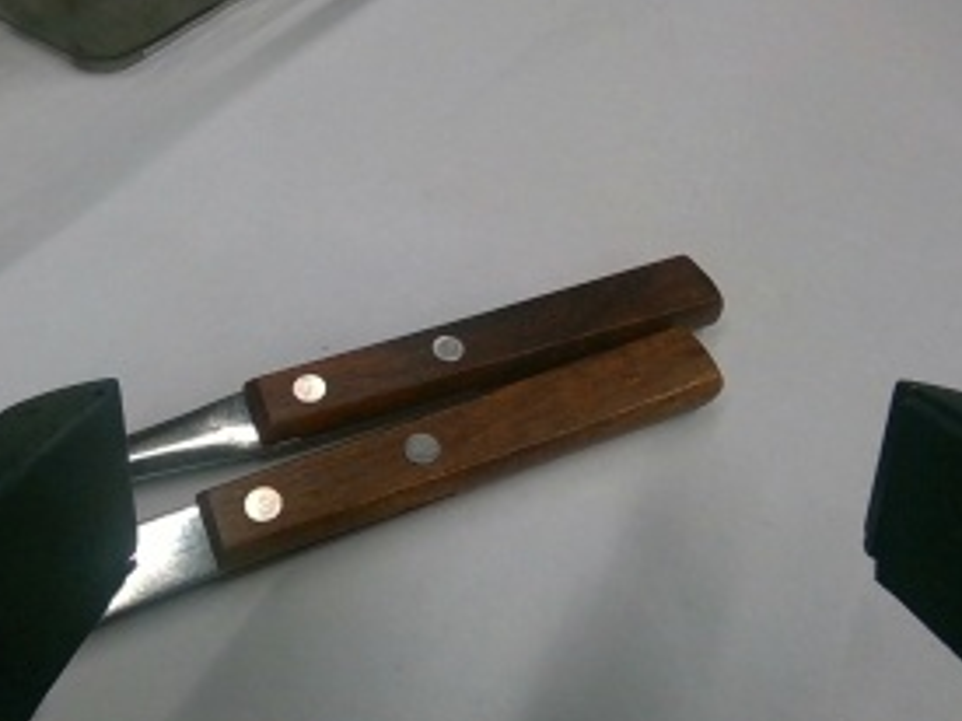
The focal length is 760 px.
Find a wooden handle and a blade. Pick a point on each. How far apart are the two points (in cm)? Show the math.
Wooden handle: pixel (418, 463), depth ≈ 12.9 cm
Blade: pixel (176, 554), depth ≈ 12.0 cm
Difference across the image ≈ 4.0 cm
Depth difference = 12.9 - 12.0 = 0.9 cm
Straight-line distance = √(difference across the image² + depth difference²) = √(4.0² + 0.9²) = 4.1 cm
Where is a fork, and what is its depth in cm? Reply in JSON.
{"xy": [313, 400], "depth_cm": 13.4}
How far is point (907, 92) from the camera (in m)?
0.237
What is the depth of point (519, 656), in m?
0.122
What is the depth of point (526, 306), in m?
0.153
